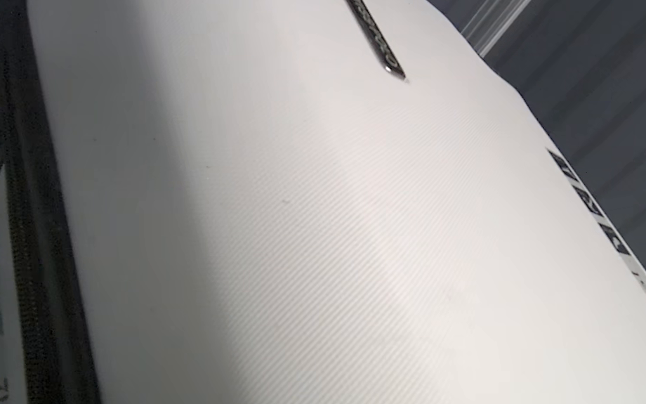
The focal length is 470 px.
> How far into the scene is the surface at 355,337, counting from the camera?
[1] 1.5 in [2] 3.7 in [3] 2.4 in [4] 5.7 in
[2]
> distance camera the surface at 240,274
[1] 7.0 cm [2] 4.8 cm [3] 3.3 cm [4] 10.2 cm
[4]
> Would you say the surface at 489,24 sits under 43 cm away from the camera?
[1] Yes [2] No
[2]
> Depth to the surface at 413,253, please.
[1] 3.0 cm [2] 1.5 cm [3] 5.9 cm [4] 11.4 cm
[4]
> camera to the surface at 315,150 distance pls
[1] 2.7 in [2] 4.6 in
[2]
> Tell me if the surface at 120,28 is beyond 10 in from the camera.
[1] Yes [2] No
[2]
